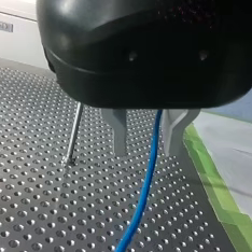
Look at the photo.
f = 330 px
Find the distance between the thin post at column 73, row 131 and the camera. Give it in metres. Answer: That's 0.418 m.
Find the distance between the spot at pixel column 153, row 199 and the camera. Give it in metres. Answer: That's 0.408 m.
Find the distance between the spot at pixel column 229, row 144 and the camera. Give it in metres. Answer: That's 0.677 m.
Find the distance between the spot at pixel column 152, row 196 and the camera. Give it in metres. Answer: That's 0.420 m.
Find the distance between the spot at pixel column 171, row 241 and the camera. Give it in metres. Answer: That's 0.345 m.
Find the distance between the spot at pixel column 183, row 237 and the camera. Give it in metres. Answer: That's 0.356 m.
